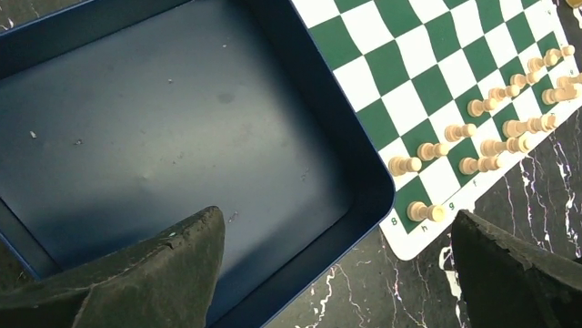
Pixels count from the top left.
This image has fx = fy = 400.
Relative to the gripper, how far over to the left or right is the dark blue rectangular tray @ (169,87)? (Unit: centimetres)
Looks like 10.8 cm left.
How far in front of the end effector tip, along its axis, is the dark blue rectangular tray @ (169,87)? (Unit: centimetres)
Around 11.7 cm forward.
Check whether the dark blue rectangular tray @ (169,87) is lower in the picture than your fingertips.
No.
